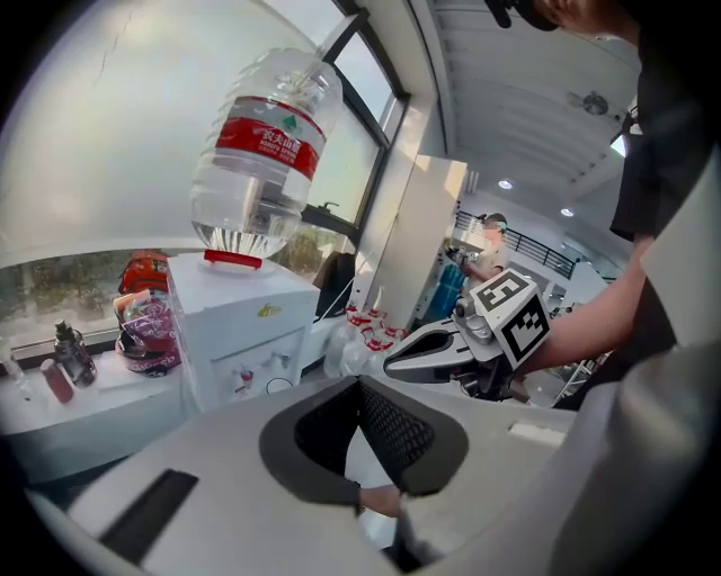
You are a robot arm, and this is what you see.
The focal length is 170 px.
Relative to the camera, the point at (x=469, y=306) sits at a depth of 183 mm.
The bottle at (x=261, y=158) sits 209 mm from the camera.
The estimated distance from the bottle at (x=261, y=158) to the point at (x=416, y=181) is 1368 mm.
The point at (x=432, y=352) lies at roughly 182 mm from the camera.
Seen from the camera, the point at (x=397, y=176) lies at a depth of 1286 mm.
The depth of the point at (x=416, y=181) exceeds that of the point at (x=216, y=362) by 985 mm.
